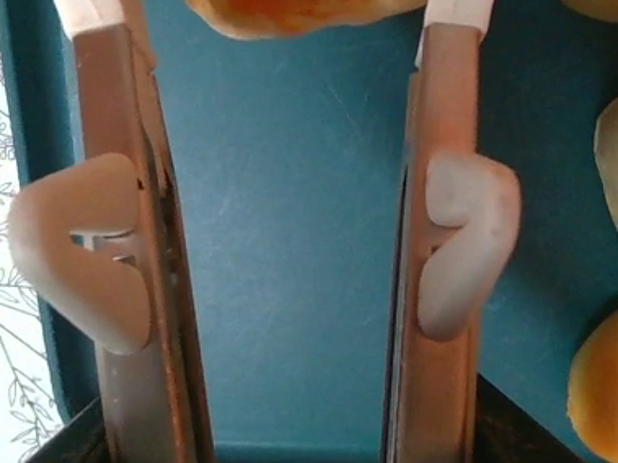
I'm checking: the dark teal tray seen at [287, 349] further than 5 inches from the camera? Answer yes or no.
Answer: yes
is point [264, 255] more distant from the lens than point [478, 12]
Answer yes or no.
Answer: yes
camera to point [106, 181] distance pls
(Unit: inches)
Answer: approximately 3 inches
At what distance from the camera does point [278, 165] appear, in inches?
Answer: approximately 6 inches
